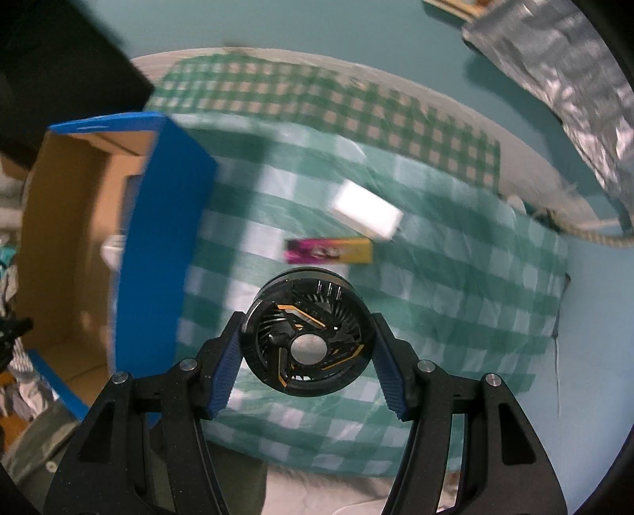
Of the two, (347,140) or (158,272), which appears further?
(347,140)

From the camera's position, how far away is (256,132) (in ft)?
0.767

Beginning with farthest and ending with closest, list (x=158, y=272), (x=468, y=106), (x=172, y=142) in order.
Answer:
(x=468, y=106) → (x=158, y=272) → (x=172, y=142)

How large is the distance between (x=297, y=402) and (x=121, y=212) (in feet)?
0.906

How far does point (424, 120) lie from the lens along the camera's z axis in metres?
0.550

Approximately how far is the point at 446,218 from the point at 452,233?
1.8 centimetres

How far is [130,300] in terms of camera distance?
0.477 feet

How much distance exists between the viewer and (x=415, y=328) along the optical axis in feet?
0.740

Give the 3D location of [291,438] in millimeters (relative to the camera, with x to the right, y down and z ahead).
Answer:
(-18, 214, 229)

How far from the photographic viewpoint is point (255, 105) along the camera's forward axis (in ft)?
1.930

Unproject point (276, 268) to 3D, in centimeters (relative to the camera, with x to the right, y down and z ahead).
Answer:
(-2.9, 1.1, 23.3)

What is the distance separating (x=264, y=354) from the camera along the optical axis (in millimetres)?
100

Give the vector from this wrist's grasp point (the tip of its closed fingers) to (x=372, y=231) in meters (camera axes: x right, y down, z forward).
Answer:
(0.051, -0.057, 0.061)

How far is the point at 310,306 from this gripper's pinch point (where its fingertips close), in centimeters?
3.4

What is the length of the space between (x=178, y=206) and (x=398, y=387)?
202mm

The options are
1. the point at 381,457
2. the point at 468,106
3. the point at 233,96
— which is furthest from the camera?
the point at 233,96

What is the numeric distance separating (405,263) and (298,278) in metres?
0.163

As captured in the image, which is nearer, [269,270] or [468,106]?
[269,270]

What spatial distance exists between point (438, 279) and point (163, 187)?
0.863 ft

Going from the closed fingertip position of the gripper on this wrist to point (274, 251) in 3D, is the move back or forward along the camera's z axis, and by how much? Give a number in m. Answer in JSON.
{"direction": "forward", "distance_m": 0.104}

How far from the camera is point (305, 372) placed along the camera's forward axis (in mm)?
100

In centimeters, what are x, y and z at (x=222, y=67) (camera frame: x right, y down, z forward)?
(-27.2, -60.6, 57.4)

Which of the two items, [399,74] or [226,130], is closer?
[226,130]

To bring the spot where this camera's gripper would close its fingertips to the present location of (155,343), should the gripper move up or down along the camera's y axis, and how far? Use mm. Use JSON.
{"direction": "down", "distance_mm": 47}

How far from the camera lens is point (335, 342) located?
0.326 feet

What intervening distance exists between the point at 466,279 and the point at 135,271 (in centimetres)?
30.8

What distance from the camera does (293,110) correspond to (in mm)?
560
